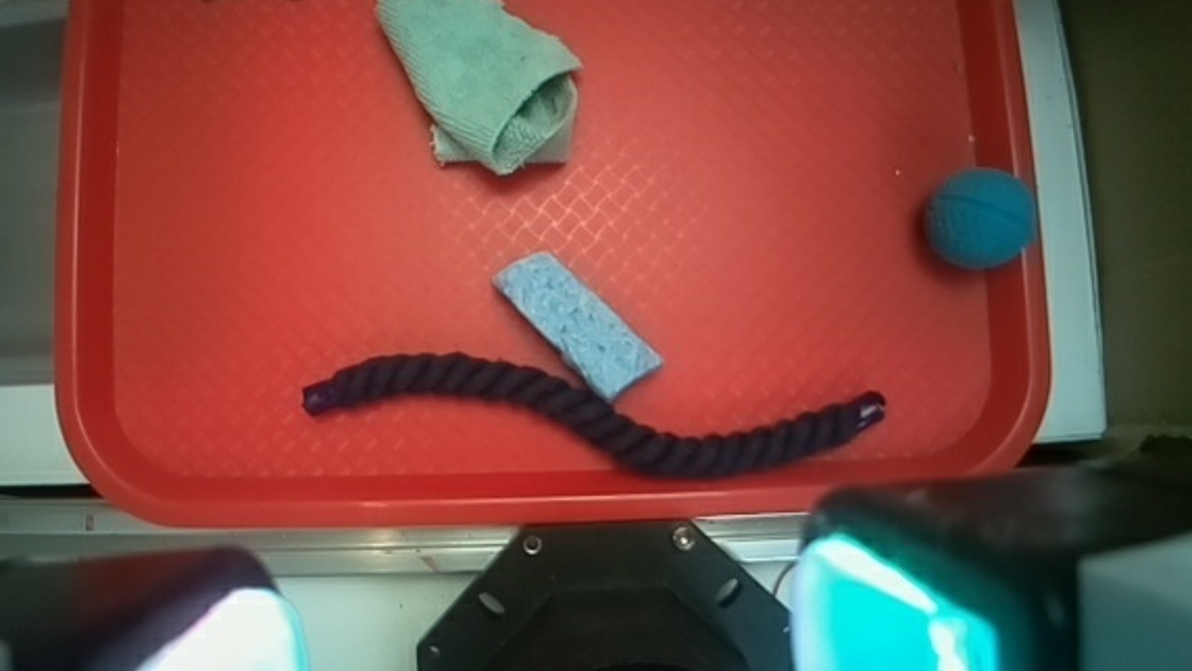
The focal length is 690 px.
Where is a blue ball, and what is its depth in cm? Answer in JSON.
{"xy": [980, 219], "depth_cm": 28.6}
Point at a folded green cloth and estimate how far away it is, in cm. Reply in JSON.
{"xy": [484, 78], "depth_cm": 29.2}
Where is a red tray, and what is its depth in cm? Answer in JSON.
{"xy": [236, 253], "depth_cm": 30.9}
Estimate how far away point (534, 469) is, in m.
0.304
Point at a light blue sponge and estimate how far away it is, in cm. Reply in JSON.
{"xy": [578, 321], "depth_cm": 29.7}
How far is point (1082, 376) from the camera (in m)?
0.319
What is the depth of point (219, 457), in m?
0.303
